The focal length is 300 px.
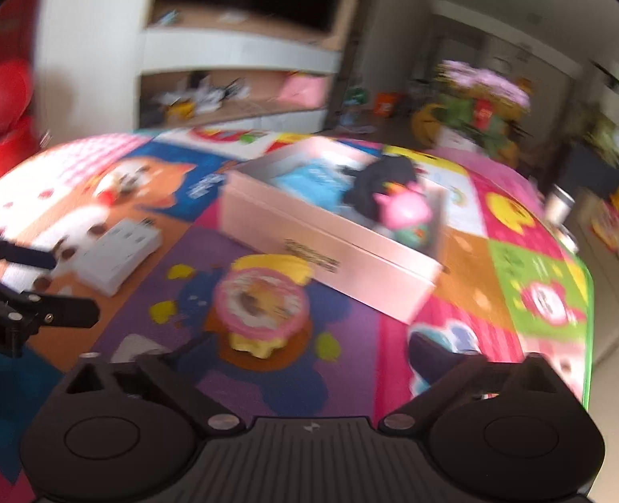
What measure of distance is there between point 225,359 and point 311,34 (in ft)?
7.735

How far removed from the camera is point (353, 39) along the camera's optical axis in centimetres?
209.3

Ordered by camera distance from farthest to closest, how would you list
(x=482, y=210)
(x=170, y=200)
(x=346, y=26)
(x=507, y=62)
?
(x=507, y=62), (x=346, y=26), (x=482, y=210), (x=170, y=200)

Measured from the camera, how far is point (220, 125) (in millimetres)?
1509

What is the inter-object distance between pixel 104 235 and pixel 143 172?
173mm

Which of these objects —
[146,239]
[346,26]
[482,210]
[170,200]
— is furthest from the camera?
[346,26]

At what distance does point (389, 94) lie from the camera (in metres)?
4.025

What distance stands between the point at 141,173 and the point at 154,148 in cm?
8.7

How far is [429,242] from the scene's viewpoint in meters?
0.278

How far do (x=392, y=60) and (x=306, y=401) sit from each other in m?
4.575

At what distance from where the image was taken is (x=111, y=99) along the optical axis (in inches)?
34.89

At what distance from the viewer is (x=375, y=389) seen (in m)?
0.190

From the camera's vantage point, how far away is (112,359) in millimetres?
159

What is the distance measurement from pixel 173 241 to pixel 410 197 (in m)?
0.236

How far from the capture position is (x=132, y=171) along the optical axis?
356mm

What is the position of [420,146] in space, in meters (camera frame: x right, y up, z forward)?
(1.211, 1.156, 2.973)

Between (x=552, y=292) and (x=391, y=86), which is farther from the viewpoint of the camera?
(x=391, y=86)

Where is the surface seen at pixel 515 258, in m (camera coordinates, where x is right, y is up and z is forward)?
(0.337, -0.008, 0.404)

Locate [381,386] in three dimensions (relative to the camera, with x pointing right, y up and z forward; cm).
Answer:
(5.1, -9.5, 19.3)

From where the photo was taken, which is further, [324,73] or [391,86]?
[391,86]

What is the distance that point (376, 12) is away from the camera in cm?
249.7

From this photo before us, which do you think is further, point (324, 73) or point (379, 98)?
point (379, 98)

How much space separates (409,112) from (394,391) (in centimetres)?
545.4
